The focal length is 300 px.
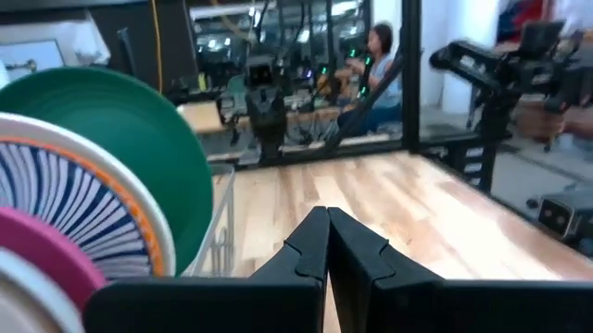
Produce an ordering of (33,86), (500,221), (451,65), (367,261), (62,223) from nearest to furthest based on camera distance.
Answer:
(367,261)
(62,223)
(33,86)
(500,221)
(451,65)

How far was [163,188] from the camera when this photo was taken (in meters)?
0.38

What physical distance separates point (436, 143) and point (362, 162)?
23.4 cm

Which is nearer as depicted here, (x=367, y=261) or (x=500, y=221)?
(x=367, y=261)

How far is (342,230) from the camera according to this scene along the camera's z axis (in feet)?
0.28

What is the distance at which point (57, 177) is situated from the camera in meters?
0.26

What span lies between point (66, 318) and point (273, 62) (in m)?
0.46

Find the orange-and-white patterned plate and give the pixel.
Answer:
(83,213)

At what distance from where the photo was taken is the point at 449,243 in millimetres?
477

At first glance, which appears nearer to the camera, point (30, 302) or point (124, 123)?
point (30, 302)

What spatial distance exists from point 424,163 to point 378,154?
146 mm

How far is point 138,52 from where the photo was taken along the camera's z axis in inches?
144.35

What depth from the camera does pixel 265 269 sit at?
0.202 ft

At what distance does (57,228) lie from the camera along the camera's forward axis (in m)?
0.27

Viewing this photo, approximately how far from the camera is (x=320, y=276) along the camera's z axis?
0.06m

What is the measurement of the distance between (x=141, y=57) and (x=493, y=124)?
4012 millimetres

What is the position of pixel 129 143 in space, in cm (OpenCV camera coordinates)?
(-21.4, -3.2, 37.5)

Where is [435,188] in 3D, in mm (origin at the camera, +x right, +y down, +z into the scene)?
(300, 41, 659)
